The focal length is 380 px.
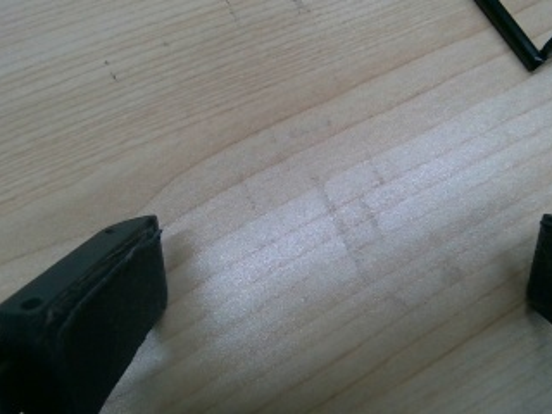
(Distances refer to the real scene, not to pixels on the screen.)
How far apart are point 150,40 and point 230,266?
0.08 metres

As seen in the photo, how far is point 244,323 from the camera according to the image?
99 mm

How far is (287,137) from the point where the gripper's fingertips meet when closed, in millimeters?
32

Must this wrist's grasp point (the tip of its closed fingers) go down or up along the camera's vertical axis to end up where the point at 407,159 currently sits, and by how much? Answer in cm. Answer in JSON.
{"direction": "up", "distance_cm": 2.1}

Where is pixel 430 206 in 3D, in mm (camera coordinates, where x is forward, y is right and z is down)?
(102, 43, 0)

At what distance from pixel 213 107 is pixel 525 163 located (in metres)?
0.09

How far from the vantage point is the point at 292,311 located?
0.10 metres

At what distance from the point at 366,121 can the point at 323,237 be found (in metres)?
0.04

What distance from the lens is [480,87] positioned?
0.362 feet

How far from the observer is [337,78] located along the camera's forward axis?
117 mm

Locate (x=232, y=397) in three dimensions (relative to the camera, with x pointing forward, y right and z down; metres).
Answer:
(0.094, -0.011, 0.048)

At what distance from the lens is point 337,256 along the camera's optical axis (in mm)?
101

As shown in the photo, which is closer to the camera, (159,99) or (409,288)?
(409,288)

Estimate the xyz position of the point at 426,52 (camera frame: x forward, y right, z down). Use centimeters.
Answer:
(11.6, 4.8, -5.0)

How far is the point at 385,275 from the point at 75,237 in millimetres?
87

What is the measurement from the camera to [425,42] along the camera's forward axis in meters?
0.12

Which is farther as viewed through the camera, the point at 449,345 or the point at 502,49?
the point at 502,49

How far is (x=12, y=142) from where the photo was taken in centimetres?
12.1

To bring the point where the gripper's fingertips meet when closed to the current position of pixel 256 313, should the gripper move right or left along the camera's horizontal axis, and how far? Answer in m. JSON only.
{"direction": "left", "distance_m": 0.024}

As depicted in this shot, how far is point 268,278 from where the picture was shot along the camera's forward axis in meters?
0.10

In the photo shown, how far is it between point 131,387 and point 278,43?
10.8 cm

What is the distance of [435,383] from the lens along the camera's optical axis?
89 millimetres

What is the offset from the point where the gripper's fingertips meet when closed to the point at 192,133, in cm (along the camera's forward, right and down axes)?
(0.4, -4.4, -3.0)

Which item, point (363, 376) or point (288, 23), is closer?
point (363, 376)

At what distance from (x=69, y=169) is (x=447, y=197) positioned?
111 millimetres
